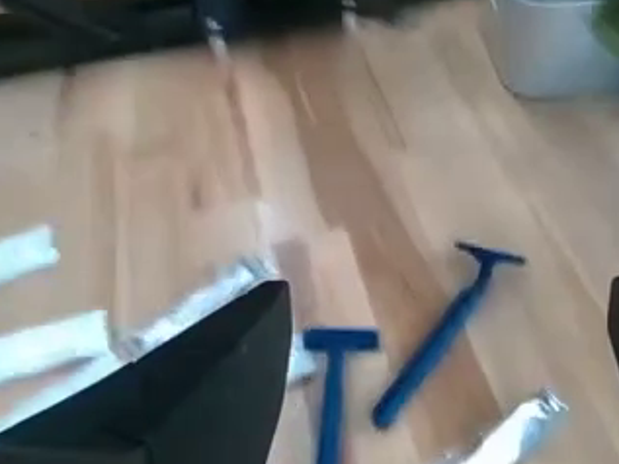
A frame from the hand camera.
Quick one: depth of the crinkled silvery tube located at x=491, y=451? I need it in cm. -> The crinkled silvery tube located at x=491, y=451 sits about 27.3 cm away.
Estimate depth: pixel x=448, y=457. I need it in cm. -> Around 28.5 cm.
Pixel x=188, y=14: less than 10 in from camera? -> no
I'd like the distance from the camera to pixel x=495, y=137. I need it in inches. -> The depth is 16.2 in.
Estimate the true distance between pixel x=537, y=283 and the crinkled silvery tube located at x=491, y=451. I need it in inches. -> roughly 4.0 in
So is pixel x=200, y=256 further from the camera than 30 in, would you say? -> no
